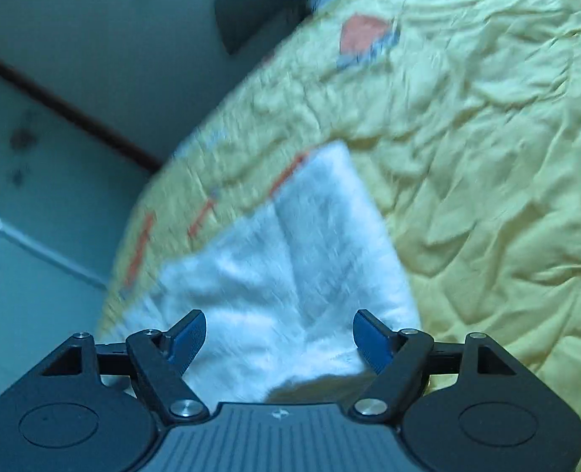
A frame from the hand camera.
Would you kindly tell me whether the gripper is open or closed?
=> The gripper is open.
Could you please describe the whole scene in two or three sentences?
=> A pale, soft-looking cloth lies on a wrinkled yellow-green fabric surface that has a few reddish and bluish patches. Two black gripper fingers reach in from the bottom edge of the photo. The background at the upper left is grey and blurry, with a dark diagonal bar.
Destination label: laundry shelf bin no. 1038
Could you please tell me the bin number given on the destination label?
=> Bin no. 1038
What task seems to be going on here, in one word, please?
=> Folding
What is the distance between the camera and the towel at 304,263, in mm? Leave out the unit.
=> 233
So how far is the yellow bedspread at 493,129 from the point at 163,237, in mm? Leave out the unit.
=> 504
